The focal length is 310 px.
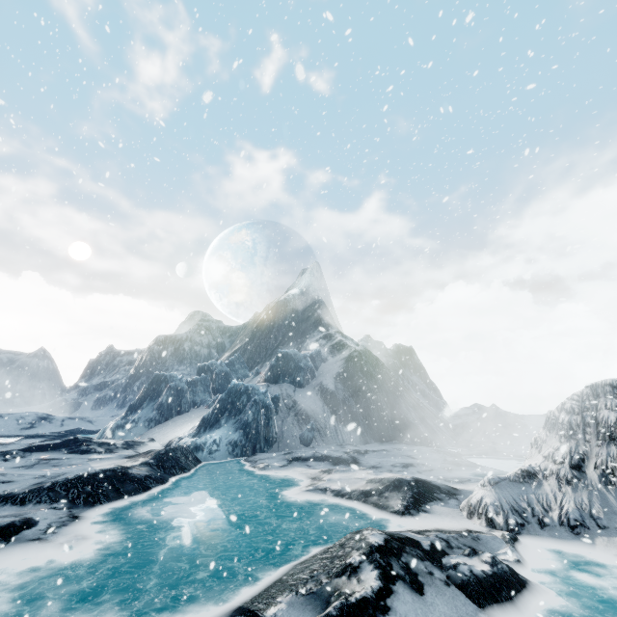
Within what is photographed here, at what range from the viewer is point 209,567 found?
7910mm

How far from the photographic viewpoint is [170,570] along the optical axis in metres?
7.79

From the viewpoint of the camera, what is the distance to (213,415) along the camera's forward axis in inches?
1064

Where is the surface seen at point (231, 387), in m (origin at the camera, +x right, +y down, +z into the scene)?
(-7.39, 7.58, 29.77)

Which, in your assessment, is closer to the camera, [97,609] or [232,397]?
[97,609]

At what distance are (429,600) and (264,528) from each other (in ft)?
21.1

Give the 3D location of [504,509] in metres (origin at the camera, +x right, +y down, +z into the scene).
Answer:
(6.38, 6.54, 10.04)

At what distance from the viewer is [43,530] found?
9250mm

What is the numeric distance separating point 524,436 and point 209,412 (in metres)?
32.5

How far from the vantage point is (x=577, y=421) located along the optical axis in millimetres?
11977

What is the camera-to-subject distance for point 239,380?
45156 mm

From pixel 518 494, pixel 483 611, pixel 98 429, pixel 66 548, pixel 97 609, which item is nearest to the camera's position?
pixel 483 611

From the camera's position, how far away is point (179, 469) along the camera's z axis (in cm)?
1769

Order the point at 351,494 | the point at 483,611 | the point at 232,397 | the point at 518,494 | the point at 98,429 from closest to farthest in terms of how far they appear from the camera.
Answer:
the point at 483,611 → the point at 518,494 → the point at 351,494 → the point at 232,397 → the point at 98,429

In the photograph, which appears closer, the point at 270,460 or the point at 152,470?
the point at 152,470

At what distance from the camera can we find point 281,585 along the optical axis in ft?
20.6

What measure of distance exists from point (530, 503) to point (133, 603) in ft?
38.2

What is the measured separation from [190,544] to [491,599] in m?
7.94

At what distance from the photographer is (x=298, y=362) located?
3666 centimetres

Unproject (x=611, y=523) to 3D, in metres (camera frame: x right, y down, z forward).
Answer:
(8.88, 6.28, 9.04)

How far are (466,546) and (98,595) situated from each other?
878cm

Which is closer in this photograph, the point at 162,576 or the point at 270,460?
the point at 162,576

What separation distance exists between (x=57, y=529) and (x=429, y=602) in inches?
421
